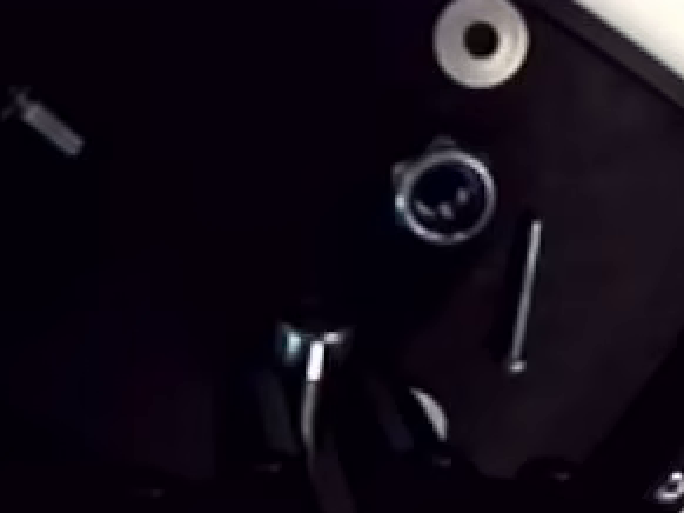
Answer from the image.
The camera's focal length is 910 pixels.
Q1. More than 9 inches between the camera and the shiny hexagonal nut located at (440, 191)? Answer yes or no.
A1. No

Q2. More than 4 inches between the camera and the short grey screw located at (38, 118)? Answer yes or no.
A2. Yes

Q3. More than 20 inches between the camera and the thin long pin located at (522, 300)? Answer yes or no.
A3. No

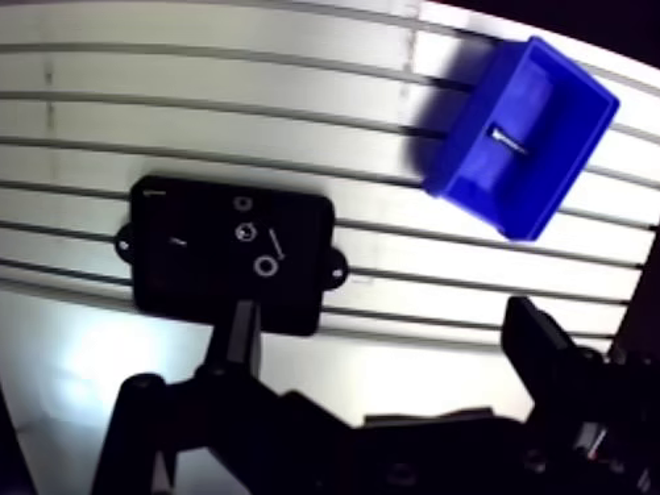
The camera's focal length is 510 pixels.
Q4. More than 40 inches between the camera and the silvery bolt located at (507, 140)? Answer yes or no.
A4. No

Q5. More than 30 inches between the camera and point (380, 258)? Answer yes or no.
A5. No

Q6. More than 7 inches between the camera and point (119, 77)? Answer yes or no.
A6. Yes

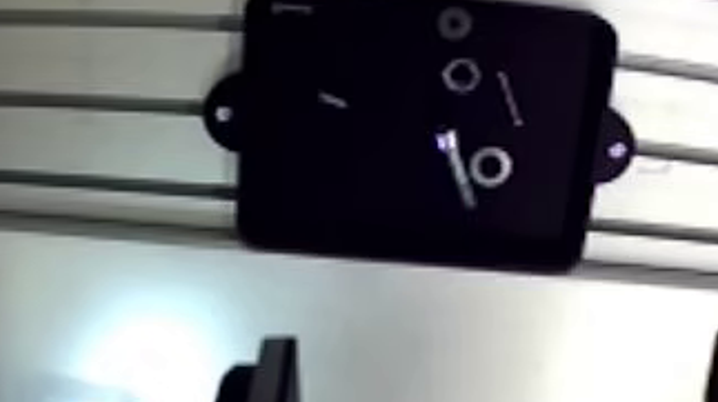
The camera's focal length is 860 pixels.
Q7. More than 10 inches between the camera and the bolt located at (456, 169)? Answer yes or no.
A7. Yes

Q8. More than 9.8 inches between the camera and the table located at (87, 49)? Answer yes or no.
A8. Yes

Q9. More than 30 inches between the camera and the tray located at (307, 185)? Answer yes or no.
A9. No

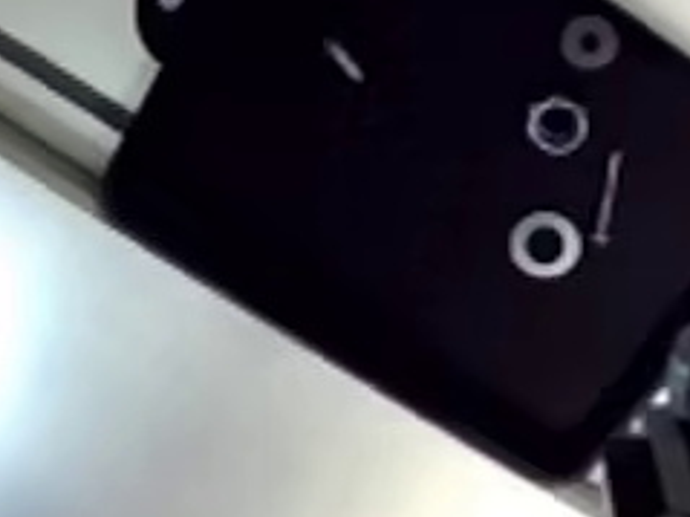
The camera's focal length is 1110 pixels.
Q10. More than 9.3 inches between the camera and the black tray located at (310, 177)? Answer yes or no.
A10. Yes

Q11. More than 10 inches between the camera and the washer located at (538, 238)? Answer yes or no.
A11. Yes

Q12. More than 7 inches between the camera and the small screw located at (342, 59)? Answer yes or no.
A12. Yes

